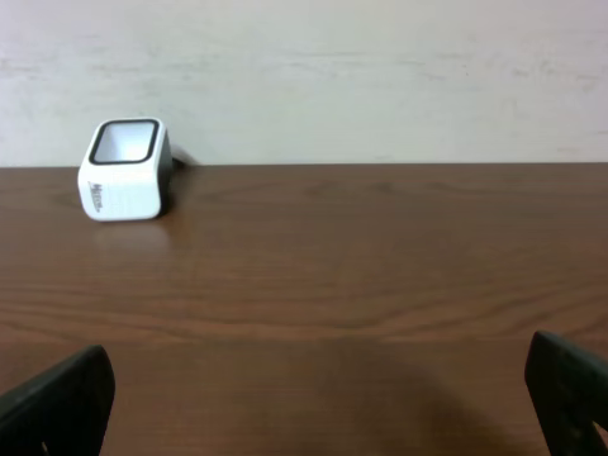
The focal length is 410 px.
**Question:** What's the sideways correction so the jaws line up with the scanner at column 124, row 170? Reply in plain English.
**Answer:** To be in line with the scanner at column 124, row 170, the fingertips should slide 20.4 centimeters to the left.

**Question:** How far is the scanner at column 124, row 170 in front of your fingers, counting only the direction they point? Reply in plain English.
**Answer:** To be level with the scanner at column 124, row 170, the gripper must still advance 35.7 centimeters.

